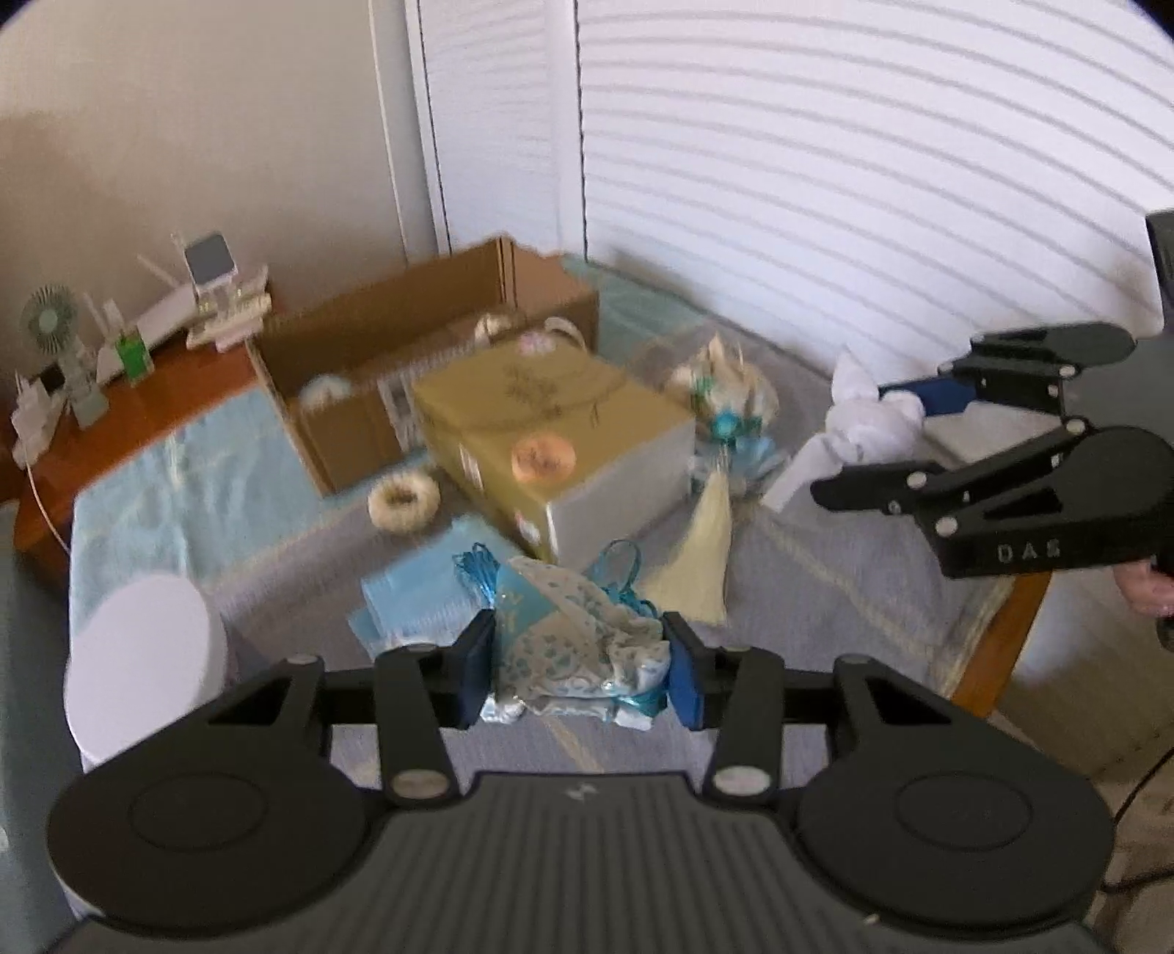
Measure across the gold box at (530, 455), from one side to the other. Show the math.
True span: about 10.6 cm
Edges: (478, 504), (621, 371)
Apparent span = sqrt((621 - 478)^2 + (504 - 371)^2) = 195 px
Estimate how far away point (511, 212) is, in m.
0.715
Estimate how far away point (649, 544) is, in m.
0.288
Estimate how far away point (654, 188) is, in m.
0.449
